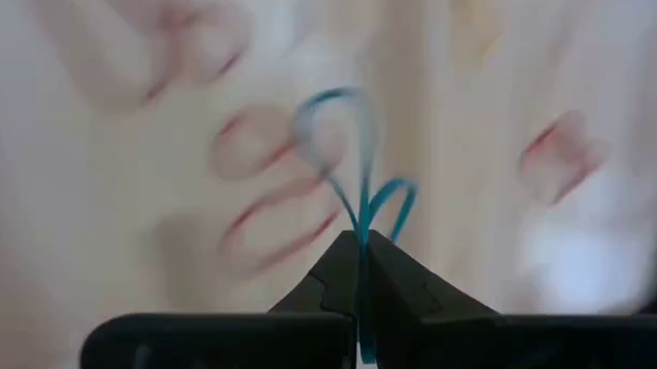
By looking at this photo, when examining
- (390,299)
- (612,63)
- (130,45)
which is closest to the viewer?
(390,299)

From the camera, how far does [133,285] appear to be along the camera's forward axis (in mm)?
176

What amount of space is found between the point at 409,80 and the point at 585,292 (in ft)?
0.98

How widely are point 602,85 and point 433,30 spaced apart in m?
0.17

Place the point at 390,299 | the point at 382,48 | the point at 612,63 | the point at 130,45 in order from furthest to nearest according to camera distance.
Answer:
the point at 612,63 > the point at 382,48 > the point at 130,45 > the point at 390,299

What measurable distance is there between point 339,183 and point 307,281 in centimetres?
13.5

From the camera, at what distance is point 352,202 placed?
8.30 inches

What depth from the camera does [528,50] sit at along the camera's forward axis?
23.0cm

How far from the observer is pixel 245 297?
0.20 m

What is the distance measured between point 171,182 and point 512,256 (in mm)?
262

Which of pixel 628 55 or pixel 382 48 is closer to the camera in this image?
pixel 382 48

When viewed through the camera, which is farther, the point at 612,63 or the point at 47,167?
the point at 612,63

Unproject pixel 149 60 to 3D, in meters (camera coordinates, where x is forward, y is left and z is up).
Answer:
(0.152, 0.080, 0.055)

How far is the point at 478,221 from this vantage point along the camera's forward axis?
0.841 ft

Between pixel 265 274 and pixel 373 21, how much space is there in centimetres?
15.4

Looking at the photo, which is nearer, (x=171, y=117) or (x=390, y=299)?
(x=390, y=299)

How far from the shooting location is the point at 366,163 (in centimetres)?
20.7

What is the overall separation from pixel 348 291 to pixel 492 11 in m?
0.22

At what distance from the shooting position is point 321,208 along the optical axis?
20.4cm

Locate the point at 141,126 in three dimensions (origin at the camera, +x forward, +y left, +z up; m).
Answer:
(0.158, 0.086, 0.027)

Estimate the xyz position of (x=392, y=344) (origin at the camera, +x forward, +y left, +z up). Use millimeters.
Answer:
(72, -14, -34)

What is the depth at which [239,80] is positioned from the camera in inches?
6.63

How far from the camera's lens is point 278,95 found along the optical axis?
6.98 inches
